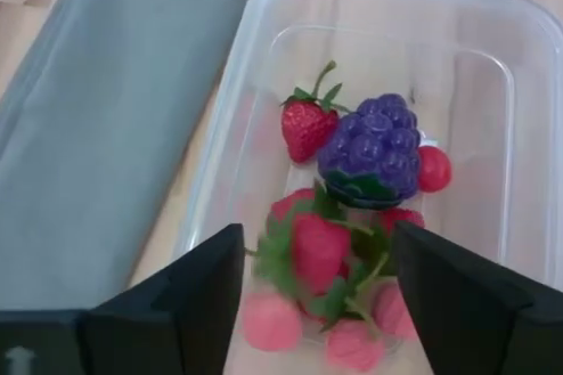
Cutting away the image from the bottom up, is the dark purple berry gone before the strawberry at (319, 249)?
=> no
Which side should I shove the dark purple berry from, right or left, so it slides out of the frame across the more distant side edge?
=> right
